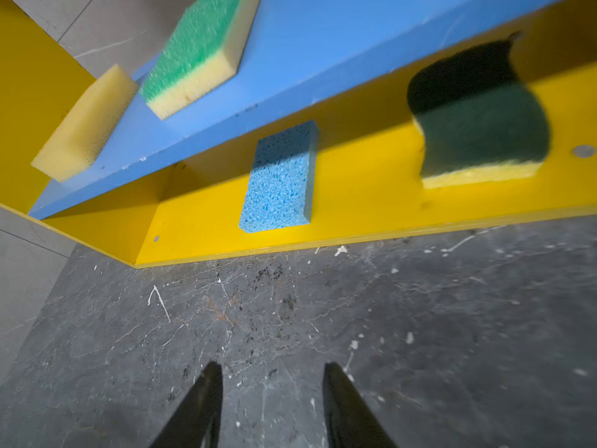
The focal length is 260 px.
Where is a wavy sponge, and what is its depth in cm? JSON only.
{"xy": [67, 155], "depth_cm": 22.3}
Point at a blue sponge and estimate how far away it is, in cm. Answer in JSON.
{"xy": [277, 203], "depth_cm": 25.3}
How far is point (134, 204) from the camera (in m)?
0.39
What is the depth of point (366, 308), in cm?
19.2
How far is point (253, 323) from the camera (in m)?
0.24
